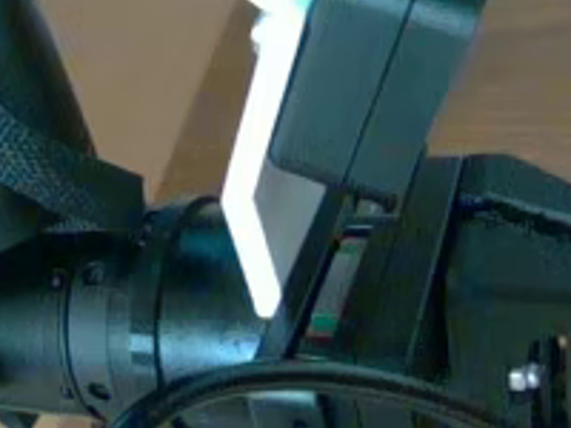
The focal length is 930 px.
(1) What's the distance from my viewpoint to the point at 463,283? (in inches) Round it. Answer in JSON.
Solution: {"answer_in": 7}
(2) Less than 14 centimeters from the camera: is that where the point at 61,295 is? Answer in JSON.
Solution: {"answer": false}
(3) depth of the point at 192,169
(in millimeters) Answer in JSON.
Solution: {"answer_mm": 1031}
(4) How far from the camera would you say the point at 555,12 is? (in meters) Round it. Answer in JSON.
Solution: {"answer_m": 0.69}
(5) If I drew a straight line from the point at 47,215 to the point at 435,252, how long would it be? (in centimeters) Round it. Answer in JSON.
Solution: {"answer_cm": 8}
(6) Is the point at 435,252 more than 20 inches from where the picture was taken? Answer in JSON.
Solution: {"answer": false}
